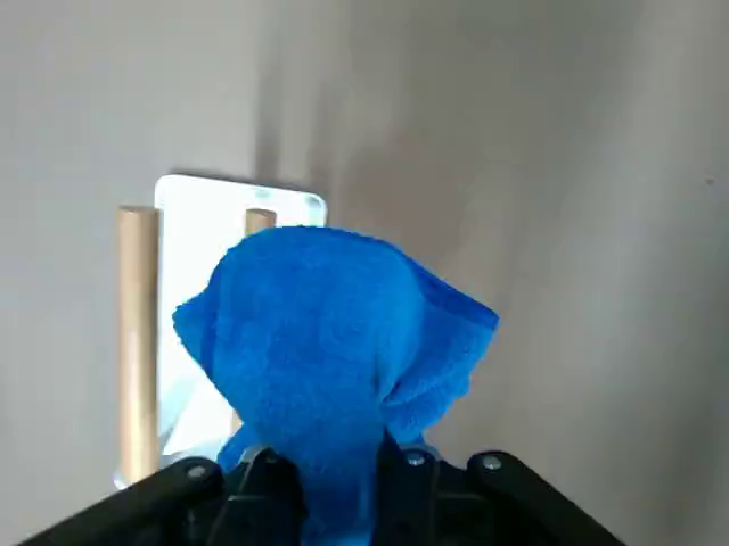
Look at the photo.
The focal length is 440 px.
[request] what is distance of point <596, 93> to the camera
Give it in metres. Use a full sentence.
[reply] Looking through the camera, point <596, 93> is about 0.282 m away.
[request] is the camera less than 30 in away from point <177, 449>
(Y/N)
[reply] Y
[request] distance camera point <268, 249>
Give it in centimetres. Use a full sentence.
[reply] Point <268, 249> is at a depth of 13.6 cm.
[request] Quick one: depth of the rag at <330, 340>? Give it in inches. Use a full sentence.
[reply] The rag at <330, 340> lies at roughly 4.9 in from the camera.
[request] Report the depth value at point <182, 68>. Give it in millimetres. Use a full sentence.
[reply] In this image, the depth of point <182, 68> is roughly 261 mm.
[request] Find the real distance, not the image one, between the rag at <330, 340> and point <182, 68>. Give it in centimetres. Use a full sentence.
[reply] The distance from the rag at <330, 340> to point <182, 68> is 22.2 cm.
